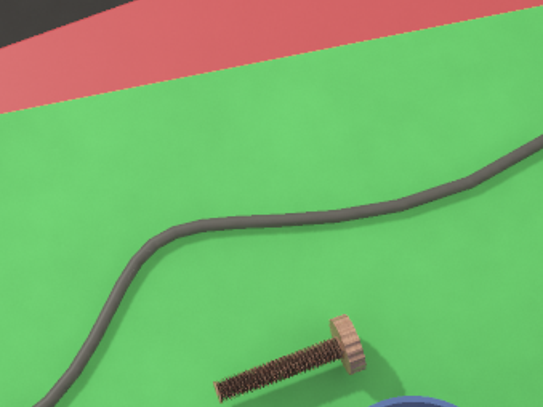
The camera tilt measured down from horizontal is 67°.
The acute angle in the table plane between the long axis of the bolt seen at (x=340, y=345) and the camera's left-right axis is 21°.
